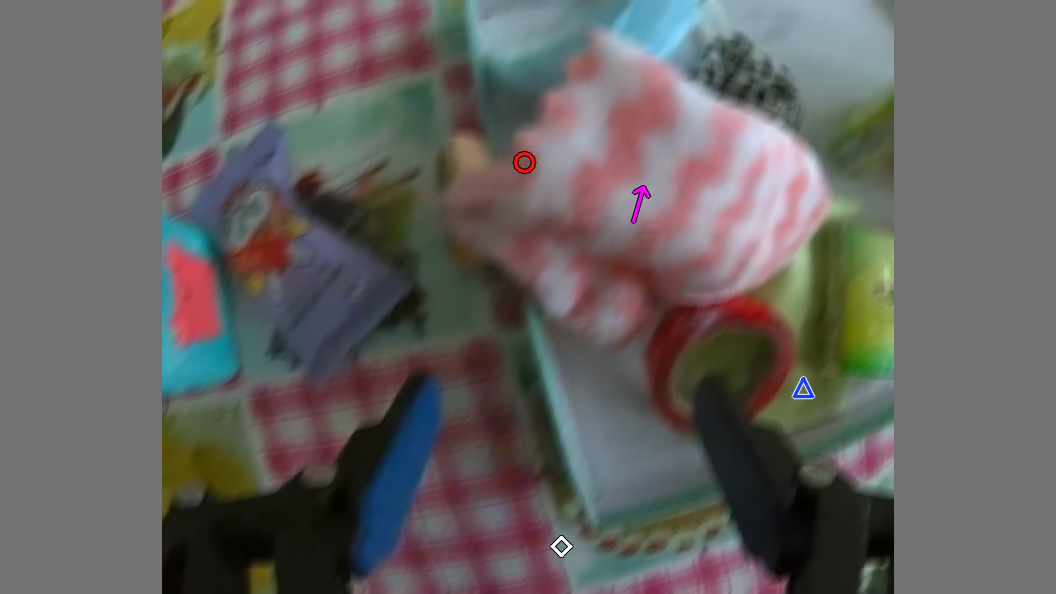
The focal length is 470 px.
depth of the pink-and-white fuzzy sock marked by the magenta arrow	0.085 m
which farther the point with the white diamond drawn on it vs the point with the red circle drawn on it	the point with the white diamond drawn on it
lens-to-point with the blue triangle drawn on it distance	0.177 m
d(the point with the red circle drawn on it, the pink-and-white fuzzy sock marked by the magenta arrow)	0.023 m
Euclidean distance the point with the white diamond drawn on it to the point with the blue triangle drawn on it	0.125 m
